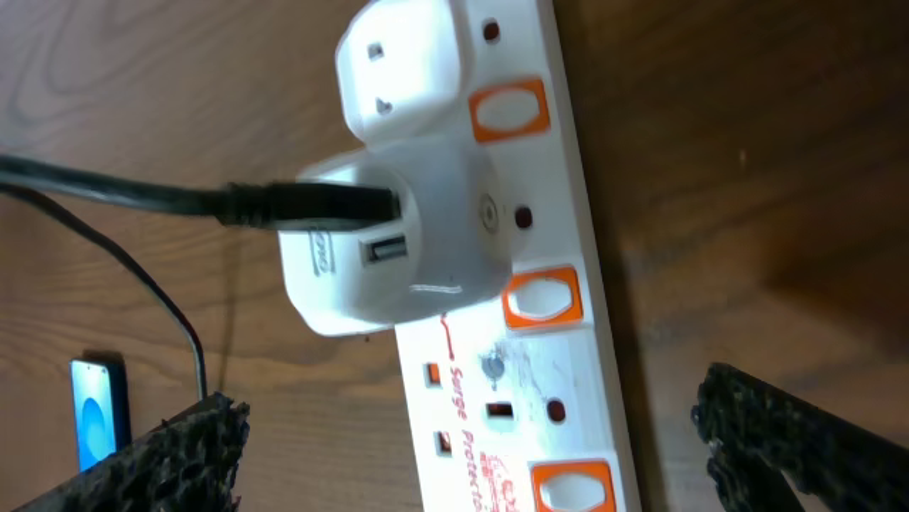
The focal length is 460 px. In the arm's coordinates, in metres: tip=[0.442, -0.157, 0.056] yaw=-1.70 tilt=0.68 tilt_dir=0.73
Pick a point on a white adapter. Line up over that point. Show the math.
White adapter: at (374, 278)
Spot straight below the gripper: (531, 374)
Offset right in the picture: about -0.029 m
Offset up in the picture: about 0.029 m
Picture right, in the arm's axes = (cos(yaw), sin(yaw)) = (cos(-1.70), sin(-1.70)) = (-0.129, -0.992)
Picture up, in the arm's axes = (-sin(yaw), cos(yaw)) = (0.992, -0.129)
Move = offset right * picture right + offset up * picture up = -0.029 * (-0.129, -0.992) + 0.029 * (0.992, -0.129) = (0.033, 0.025) m
Target = tip + move = (0.442, -0.157) + (0.033, 0.025) = (0.475, -0.132) m
Distance to move = sqrt(0.033^2 + 0.025^2) = 0.041 m
Lined up before moving (within 0.02 m)? 0.041 >= 0.02, so no
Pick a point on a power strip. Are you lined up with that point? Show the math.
Power strip: at (521, 448)
Spot straight below the gripper: (531, 374)
Offset right in the picture: about -0.003 m
Offset up in the picture: about -0.023 m
Picture right, in the arm's axes = (cos(yaw), sin(yaw)) = (cos(-1.70), sin(-1.70)) = (-0.129, -0.992)
Picture up, in the arm's axes = (-sin(yaw), cos(yaw)) = (0.992, -0.129)
Move = offset right * picture right + offset up * picture up = -0.003 * (-0.129, -0.992) + (-0.023) * (0.992, -0.129) = (-0.022, 0.006) m
Target = tip + move = (0.442, -0.157) + (-0.022, 0.006) = (0.420, -0.151) m
Distance to move = sqrt((-0.022)^2 + 0.006^2) = 0.023 m
Lined up (within 0.02 m)? 0.023 >= 0.02, so no
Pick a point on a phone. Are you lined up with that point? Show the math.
Phone: at (100, 377)
Spot straight below the gripper: (531, 374)
Offset right in the picture: about -0.335 m
Offset up in the picture: about -0.058 m
Picture right, in the arm's axes = (cos(yaw), sin(yaw)) = (cos(-1.70), sin(-1.70)) = (-0.129, -0.992)
Picture up, in the arm's axes = (-sin(yaw), cos(yaw)) = (0.992, -0.129)
Move = offset right * picture right + offset up * picture up = -0.335 * (-0.129, -0.992) + (-0.058) * (0.992, -0.129) = (-0.014, 0.340) m
Target = tip + move = (0.442, -0.157) + (-0.014, 0.340) = (0.428, 0.183) m
Distance to move = sqrt((-0.014)^2 + 0.340^2) = 0.340 m
Lined up (within 0.02 m)? 0.340 >= 0.02, so no
